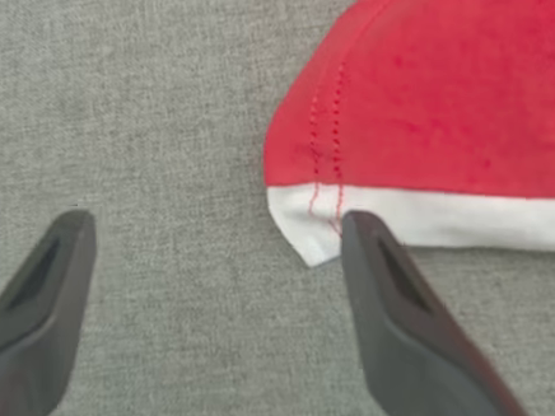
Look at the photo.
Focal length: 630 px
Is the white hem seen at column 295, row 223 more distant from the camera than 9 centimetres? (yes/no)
yes

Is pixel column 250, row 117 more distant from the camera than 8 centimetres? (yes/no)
yes

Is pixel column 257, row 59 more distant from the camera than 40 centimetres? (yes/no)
no

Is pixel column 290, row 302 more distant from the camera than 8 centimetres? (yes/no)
yes

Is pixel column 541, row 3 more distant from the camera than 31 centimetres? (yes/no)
no

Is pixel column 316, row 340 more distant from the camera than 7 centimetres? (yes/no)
yes

